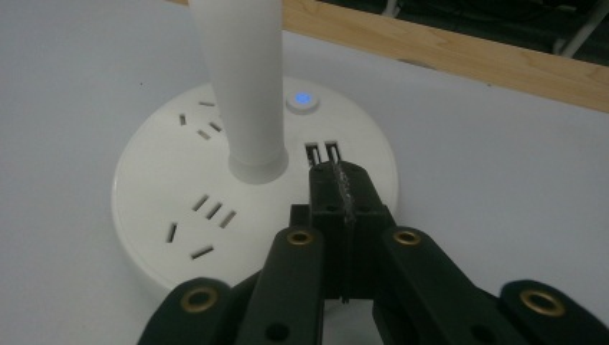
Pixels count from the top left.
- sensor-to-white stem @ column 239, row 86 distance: 0.088 m.
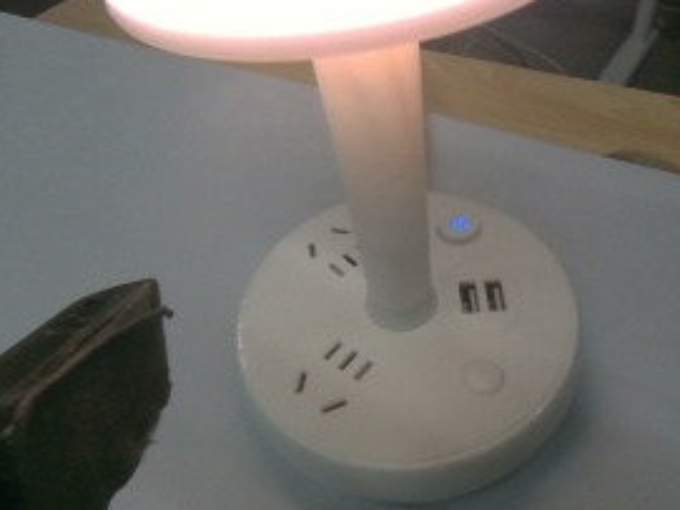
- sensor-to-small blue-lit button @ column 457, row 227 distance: 0.202 m.
